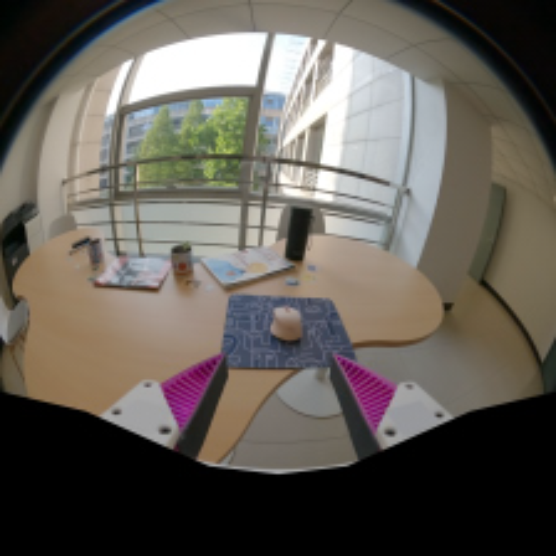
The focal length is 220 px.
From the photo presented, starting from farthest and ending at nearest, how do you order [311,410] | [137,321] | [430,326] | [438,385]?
[438,385], [311,410], [430,326], [137,321]

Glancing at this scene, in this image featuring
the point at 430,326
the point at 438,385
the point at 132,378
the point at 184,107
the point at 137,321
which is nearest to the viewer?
the point at 132,378

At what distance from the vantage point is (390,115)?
5.856 feet

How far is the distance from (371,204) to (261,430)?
219.5cm

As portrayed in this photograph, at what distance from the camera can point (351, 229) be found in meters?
2.17

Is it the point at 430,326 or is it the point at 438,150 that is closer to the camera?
the point at 430,326

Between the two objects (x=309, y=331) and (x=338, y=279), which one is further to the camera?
(x=338, y=279)

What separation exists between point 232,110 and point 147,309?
1828 mm

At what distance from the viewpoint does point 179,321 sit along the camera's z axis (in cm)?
48.9

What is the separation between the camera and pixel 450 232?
154.5 centimetres

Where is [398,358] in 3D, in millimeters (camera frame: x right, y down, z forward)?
(922, 625, 1398)

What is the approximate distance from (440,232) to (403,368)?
1.25 meters

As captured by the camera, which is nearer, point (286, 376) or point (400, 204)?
point (286, 376)

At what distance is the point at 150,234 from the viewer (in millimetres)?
1967

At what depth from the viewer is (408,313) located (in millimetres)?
623

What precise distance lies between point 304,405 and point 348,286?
2.496 feet

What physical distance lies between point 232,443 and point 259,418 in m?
0.86

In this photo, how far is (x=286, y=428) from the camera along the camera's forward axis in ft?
3.07

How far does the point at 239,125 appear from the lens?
60.65 inches

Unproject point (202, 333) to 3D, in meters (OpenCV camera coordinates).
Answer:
(-0.176, 0.131, 0.469)

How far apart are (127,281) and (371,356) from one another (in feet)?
5.09

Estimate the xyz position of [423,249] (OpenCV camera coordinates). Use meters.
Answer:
(1.300, -0.250, 1.622)

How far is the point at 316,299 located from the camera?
646 millimetres
